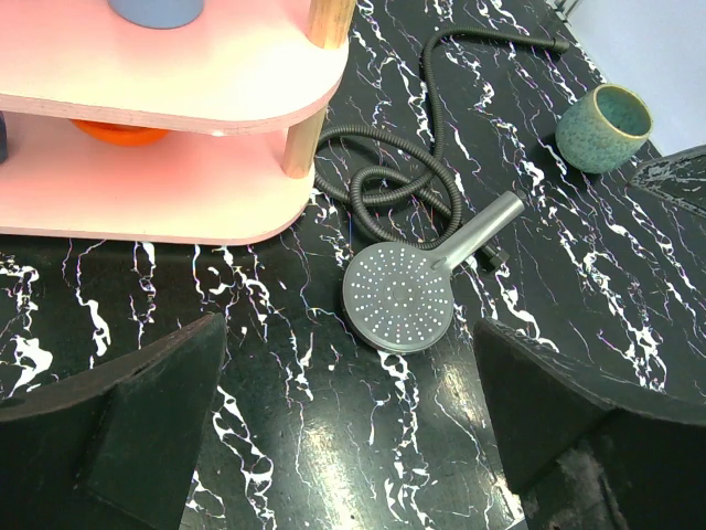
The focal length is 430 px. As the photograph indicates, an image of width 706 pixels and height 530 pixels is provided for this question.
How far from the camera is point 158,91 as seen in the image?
26.1 cm

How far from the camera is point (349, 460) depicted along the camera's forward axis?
385mm

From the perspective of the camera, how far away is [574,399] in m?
0.084

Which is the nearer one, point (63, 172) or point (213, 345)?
point (213, 345)

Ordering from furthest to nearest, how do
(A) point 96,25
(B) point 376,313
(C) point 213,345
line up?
1. (B) point 376,313
2. (A) point 96,25
3. (C) point 213,345

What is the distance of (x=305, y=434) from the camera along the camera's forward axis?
385 mm

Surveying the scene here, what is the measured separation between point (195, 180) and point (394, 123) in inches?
10.70

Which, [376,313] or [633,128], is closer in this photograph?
[376,313]

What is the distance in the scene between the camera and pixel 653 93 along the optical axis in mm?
728

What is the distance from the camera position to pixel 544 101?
0.662 m

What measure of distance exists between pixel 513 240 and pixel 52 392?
0.524 meters

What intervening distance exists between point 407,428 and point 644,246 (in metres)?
0.434

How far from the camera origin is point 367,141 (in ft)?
1.774

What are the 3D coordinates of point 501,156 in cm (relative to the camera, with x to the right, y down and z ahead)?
(20.2, -15.5, 58.9)

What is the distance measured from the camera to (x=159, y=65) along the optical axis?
0.269m

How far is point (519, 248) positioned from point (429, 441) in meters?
0.260

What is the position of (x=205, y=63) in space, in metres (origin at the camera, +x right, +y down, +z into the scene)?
(-0.097, -0.134, 0.278)

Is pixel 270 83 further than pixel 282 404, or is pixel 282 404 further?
pixel 282 404

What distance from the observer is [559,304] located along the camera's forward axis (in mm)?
513

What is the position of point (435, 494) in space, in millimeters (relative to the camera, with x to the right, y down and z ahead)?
(74, 206, 392)

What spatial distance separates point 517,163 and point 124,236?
0.494 meters

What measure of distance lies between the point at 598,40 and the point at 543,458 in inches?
36.66

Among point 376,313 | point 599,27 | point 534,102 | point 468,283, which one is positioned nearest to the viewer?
point 376,313
